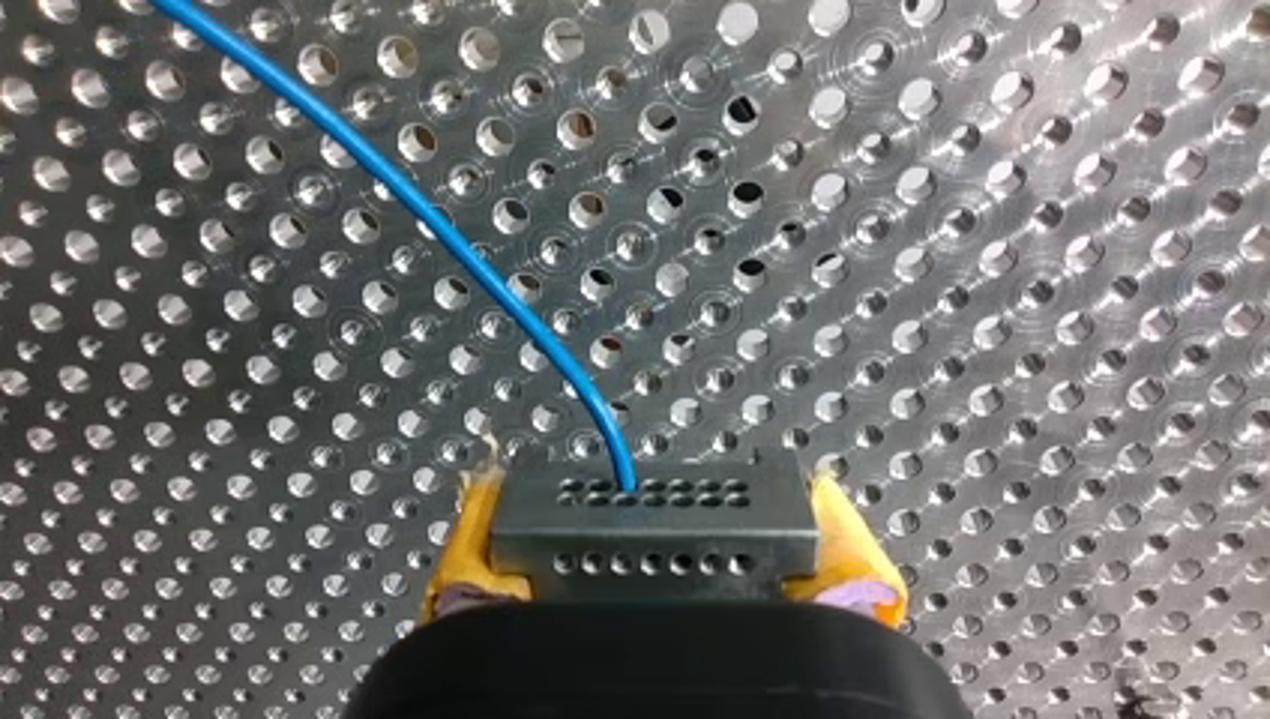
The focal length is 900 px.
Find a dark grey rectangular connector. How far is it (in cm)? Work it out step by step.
Position in the image: (708, 537)
Opposite edges: (495, 529), (812, 525)
Apparent size = √((812 − 495)² + (529 − 525)²) = 317 px
Physical size ≈ 4.0 cm
Distance = focal length × physical size / apparent size = 900 × 4.0 / 317 = 11.4 cm
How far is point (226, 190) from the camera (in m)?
0.235
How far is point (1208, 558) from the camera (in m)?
0.260
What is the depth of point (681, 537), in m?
0.112
